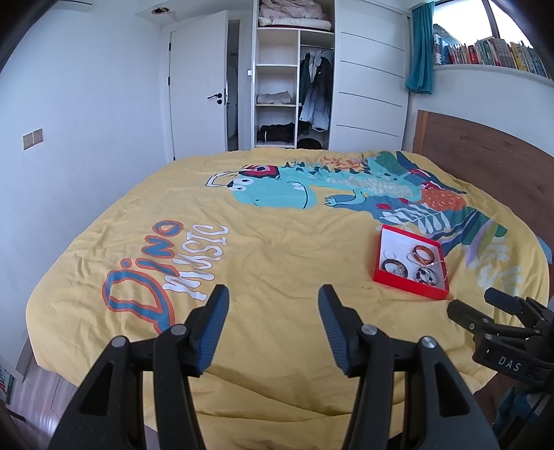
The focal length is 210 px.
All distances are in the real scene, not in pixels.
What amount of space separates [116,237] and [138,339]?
1.374 ft

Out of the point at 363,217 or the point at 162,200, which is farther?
the point at 162,200

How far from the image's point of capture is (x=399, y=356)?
0.061 metres

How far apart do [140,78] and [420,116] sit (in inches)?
104.29

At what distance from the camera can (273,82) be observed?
1.806 m

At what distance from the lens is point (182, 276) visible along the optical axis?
429 millimetres

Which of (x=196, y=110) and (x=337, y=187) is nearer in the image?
(x=337, y=187)

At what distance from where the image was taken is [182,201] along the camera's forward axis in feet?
2.436

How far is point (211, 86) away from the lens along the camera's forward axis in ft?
5.396

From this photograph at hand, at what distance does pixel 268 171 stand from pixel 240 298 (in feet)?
2.490

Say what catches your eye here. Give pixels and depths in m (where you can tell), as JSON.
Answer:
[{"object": "bookshelf", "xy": [492, 55]}, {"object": "wooden headboard", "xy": [485, 163]}, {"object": "red box", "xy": [409, 286], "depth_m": 0.408}, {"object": "yellow dinosaur-print bedspread", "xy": [277, 249], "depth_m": 0.540}, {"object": "open wardrobe", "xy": [294, 87]}, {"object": "white door", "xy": [201, 93], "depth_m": 1.724}]

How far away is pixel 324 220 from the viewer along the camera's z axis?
0.658 meters

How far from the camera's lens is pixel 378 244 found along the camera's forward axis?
0.514 metres

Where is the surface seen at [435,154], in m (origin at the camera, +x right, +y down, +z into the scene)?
(1.216, -0.593, 1.186)

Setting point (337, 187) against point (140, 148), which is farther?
point (140, 148)

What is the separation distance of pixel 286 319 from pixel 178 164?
3.989 feet

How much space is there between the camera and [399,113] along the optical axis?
1472 millimetres

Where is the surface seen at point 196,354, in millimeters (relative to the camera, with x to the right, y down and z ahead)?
(-29, 45, 65)
